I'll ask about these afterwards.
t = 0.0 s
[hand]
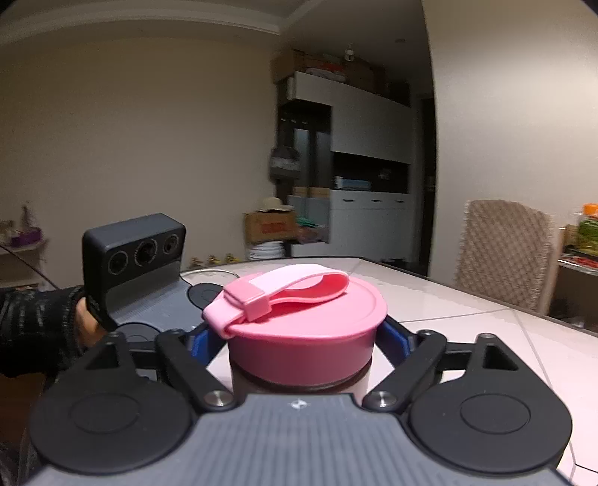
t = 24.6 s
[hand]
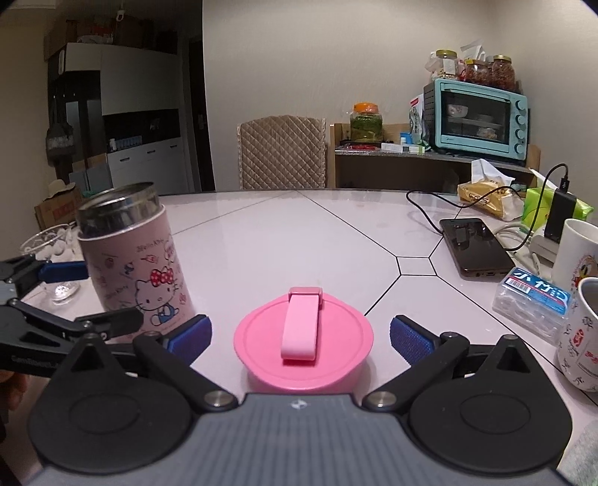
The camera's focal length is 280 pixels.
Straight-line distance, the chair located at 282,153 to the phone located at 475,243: 107.1 cm.
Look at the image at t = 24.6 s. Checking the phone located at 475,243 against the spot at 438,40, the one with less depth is the phone located at 475,243.
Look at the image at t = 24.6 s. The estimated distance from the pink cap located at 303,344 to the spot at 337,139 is 102.0 cm.
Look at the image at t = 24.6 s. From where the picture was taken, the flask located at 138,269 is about 18.0 cm away.
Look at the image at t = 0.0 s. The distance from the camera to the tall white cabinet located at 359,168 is 280.2 cm.
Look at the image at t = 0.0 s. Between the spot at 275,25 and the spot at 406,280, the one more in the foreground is the spot at 406,280.
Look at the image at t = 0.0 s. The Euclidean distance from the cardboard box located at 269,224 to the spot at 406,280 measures 174.9 cm.
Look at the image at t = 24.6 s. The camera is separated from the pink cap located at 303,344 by 15.7 cm.
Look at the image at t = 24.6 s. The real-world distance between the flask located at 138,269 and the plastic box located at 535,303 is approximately 33.2 cm.
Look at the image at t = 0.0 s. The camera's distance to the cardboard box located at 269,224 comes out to 225.5 cm.
